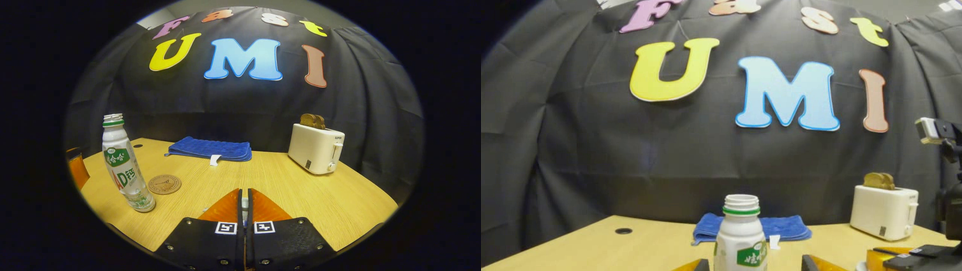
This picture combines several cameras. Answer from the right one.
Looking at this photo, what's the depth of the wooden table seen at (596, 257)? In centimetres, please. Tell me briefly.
The distance from the camera to the wooden table seen at (596, 257) is 33.1cm.

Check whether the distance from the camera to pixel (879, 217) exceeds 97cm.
No

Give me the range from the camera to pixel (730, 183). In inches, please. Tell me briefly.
The range from the camera to pixel (730, 183) is 25.9in.

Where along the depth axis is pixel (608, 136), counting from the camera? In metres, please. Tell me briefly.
Along the camera's viewing axis, pixel (608, 136) is 0.765m out.

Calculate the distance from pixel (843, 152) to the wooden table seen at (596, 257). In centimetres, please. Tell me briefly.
distance from pixel (843, 152) to the wooden table seen at (596, 257) is roughly 84.1cm

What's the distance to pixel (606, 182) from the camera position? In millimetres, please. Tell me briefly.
From where the picture was taken, pixel (606, 182) is about 722mm away.

